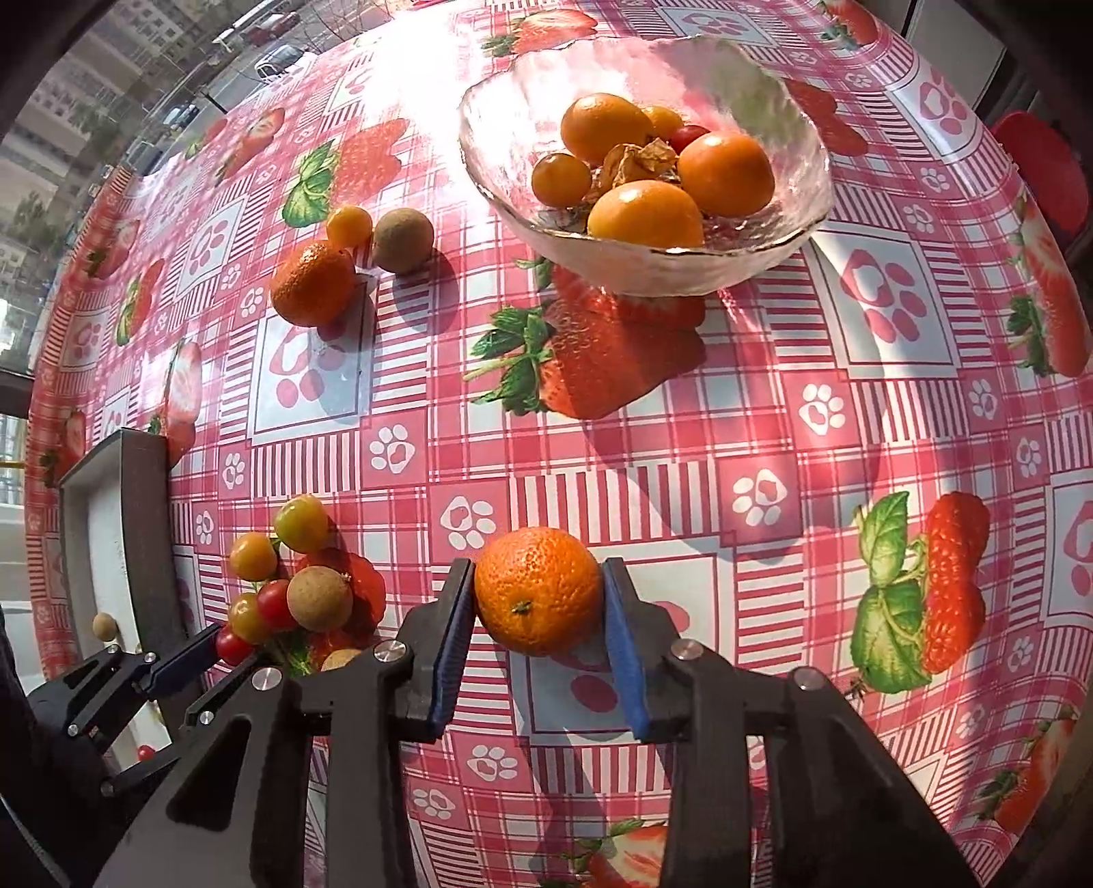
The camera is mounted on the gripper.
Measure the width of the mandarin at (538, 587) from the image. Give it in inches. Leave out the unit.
1.3
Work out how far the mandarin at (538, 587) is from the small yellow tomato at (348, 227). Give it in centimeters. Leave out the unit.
16.5
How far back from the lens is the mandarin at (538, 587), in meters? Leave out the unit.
0.100
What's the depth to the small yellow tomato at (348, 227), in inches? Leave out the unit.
5.8
